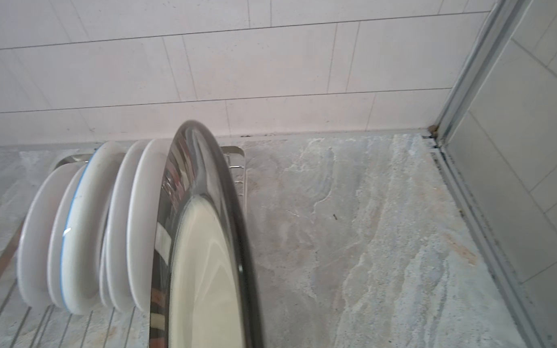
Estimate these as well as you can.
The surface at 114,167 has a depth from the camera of 285 mm.
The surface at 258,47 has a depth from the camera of 533 mm.
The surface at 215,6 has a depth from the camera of 484 mm.
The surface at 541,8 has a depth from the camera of 466 mm.
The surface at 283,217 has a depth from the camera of 475 mm.
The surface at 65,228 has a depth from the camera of 233 mm.
